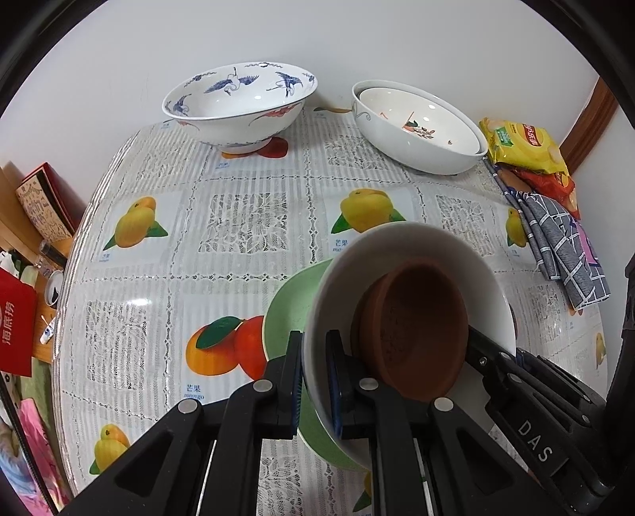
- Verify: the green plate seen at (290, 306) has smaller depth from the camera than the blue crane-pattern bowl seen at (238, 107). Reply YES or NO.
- YES
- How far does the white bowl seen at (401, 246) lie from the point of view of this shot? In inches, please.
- 4.8 inches
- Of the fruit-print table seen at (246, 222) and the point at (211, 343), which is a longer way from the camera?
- The fruit-print table seen at (246, 222)
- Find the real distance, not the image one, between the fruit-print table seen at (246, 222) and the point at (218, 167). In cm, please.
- 9.5 centimeters
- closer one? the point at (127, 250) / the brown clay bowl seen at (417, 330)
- The brown clay bowl seen at (417, 330)
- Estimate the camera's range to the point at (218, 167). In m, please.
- 0.248 meters
